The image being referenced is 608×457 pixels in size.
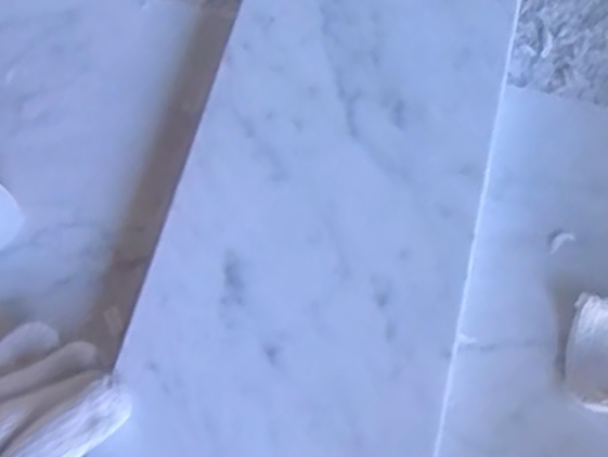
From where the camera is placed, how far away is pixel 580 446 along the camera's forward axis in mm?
371

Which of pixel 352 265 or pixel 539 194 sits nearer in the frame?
pixel 352 265

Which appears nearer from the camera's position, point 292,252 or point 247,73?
point 292,252

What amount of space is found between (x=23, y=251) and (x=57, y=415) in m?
0.117

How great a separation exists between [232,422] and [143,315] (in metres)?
0.068

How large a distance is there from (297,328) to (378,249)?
5.6cm

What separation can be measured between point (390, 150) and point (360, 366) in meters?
0.114

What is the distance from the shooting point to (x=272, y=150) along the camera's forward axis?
0.411m

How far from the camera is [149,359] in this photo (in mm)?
369

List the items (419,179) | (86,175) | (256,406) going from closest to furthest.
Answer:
(256,406) → (419,179) → (86,175)

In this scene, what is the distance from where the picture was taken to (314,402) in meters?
0.358

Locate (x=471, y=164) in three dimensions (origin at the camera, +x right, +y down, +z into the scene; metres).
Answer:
(0.085, -0.032, 0.402)

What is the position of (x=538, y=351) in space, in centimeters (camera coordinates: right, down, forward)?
(11.4, 6.0, 38.9)

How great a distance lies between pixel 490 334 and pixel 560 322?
3.5cm

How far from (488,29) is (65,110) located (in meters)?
0.244

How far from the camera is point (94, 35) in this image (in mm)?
482

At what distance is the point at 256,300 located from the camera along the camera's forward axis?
37.9 centimetres

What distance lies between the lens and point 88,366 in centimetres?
38.1

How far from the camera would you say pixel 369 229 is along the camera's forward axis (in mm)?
389

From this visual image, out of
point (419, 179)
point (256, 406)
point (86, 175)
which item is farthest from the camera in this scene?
point (86, 175)

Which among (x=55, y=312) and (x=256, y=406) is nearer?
(x=256, y=406)

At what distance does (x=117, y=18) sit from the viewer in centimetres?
48.7

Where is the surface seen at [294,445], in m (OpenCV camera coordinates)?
(-0.004, 0.096, 0.351)
